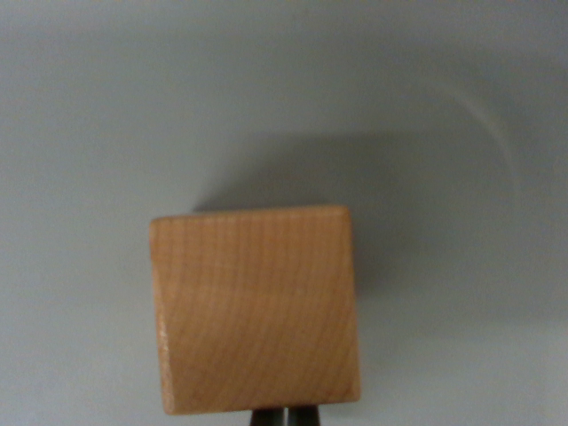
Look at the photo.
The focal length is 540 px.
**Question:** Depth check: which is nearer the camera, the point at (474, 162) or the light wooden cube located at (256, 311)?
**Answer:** the light wooden cube located at (256, 311)

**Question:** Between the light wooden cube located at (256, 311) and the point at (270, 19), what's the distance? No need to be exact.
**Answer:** 9 centimetres

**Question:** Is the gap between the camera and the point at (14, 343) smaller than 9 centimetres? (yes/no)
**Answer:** no

